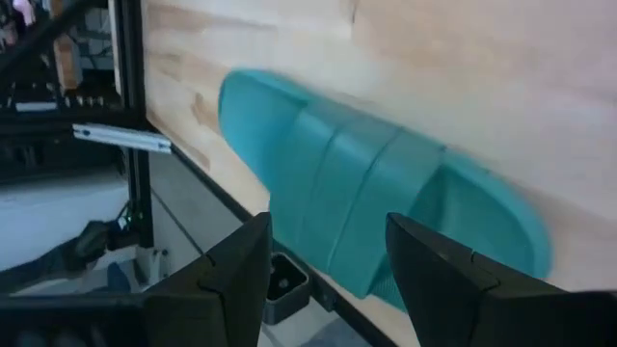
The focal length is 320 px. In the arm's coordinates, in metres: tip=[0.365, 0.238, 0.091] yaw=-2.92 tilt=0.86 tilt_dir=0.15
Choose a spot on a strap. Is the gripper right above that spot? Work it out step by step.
Strap: at (339, 208)
Where the gripper would land: (418, 189)
Offset right in the picture ≈ -0.031 m
Offset up in the picture ≈ -0.015 m
Picture right, in the arm's axes = (cos(yaw), sin(yaw)) = (cos(-2.92), sin(-2.92)) = (-0.976, -0.220)
Picture up, in the arm's axes = (-sin(yaw), cos(yaw)) = (0.220, -0.976)
Move = offset right × picture right + offset up × picture up = -0.031 × (-0.976, -0.220) + (-0.015) × (0.220, -0.976) = (0.027, 0.021) m
Target = tip + move = (0.365, 0.238) + (0.027, 0.021) = (0.392, 0.259) m
Length of the move = √(0.027² + 0.021²) = 0.034 m
Lined up (within 0.02 m)? 0.034 ≥ 0.02, so no
